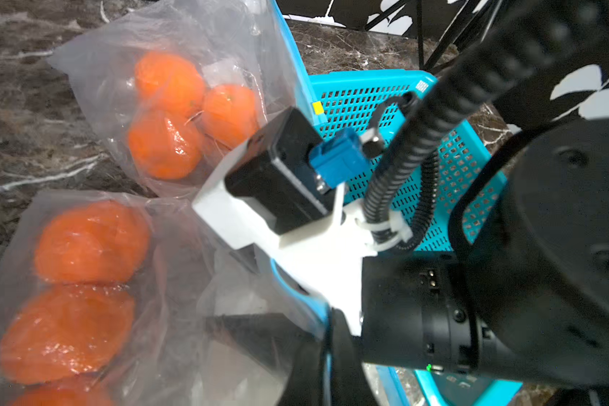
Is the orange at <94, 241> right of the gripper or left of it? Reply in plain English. To bring the tool in line with the orange at <94, 241>, nudge it left.
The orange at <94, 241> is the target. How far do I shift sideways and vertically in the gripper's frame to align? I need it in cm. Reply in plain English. To center the orange at <94, 241> on the tool axis, the gripper moves 18.0 centimeters to the left and 3.8 centimeters down.
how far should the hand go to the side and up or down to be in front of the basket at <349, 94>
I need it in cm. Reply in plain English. To line the gripper up with the basket at <349, 94>, it should move 3.8 centimeters to the right and 3.7 centimeters up.
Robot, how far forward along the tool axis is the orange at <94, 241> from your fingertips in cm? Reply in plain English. The forward distance from the fingertips along the tool axis to the orange at <94, 241> is 8.9 centimeters.
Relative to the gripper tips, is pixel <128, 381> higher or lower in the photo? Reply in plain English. In the photo, pixel <128, 381> appears lower than the gripper tips.
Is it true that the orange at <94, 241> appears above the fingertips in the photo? Yes.
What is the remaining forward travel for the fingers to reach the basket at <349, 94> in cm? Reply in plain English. The forward distance from the fingertips along the tool axis to the basket at <349, 94> is 29.7 centimeters.
